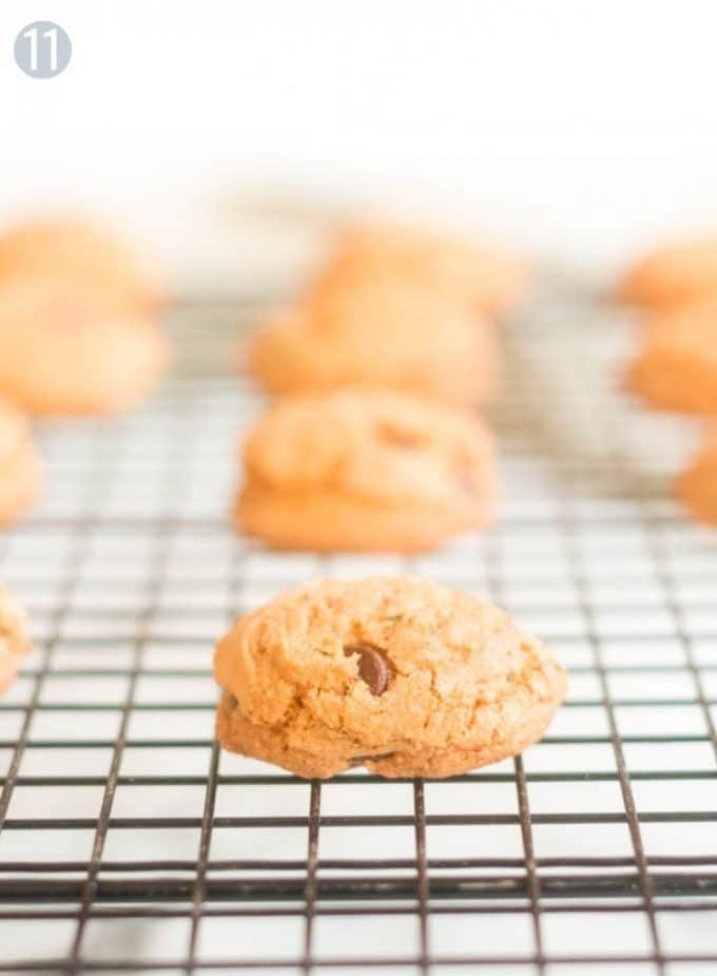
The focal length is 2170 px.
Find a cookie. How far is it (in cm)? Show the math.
Position in the image: (382, 682)
Edge pixels: (217, 678), (565, 682)
Size in pixels = √((565 - 217)² + (682 - 678)²) = 348 px
Real size ≈ 5.6 cm
Depth = focal length × real size / size in pixels = 2170 × 5.6 / 348 = 34.9 cm
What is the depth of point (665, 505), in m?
0.456
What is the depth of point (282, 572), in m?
0.433
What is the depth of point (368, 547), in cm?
43.7
